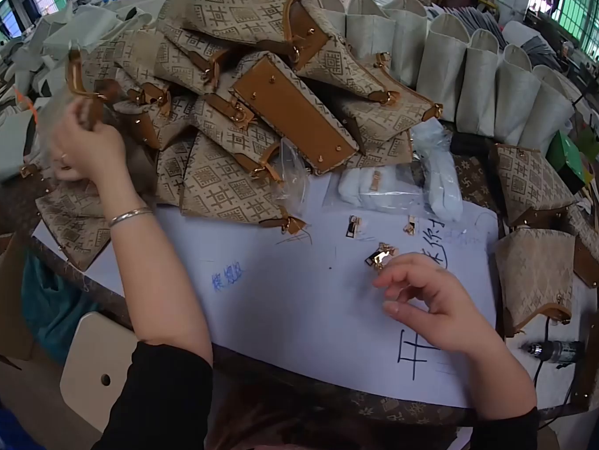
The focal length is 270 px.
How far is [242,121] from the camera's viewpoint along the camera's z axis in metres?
0.342

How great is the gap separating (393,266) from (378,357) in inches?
5.70

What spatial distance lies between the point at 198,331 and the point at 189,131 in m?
0.313

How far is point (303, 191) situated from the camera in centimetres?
40.7

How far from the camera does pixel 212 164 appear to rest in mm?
349

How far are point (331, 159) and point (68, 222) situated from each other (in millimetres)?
459

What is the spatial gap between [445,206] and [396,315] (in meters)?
0.238

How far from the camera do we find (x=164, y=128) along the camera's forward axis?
1.129ft

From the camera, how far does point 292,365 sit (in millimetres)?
312

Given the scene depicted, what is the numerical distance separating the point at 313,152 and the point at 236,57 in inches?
6.89

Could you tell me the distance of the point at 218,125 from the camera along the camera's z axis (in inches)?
13.08

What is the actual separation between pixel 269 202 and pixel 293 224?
0.163 ft

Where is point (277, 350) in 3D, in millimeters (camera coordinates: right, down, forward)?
(-24, 162, 322)

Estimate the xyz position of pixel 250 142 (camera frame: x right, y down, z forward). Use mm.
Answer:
(-63, -110, 346)

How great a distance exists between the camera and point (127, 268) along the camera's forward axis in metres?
0.249

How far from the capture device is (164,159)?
36.5cm

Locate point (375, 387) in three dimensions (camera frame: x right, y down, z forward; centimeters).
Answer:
(10.6, 21.0, 29.9)

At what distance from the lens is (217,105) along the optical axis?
0.318 meters
